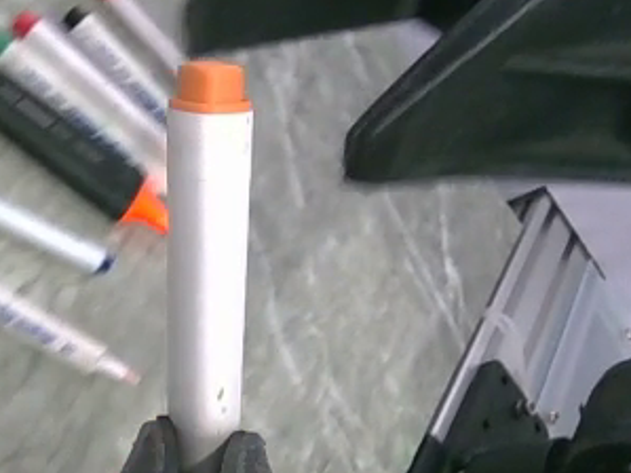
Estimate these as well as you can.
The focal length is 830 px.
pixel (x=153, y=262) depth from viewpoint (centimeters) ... 36.1
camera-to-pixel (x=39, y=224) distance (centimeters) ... 31.8
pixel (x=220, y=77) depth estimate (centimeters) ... 12.3
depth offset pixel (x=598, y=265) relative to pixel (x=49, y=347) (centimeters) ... 37.4
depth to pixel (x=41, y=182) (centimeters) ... 33.5
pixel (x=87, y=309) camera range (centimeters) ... 32.8
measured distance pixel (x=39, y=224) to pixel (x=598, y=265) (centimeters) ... 49.2
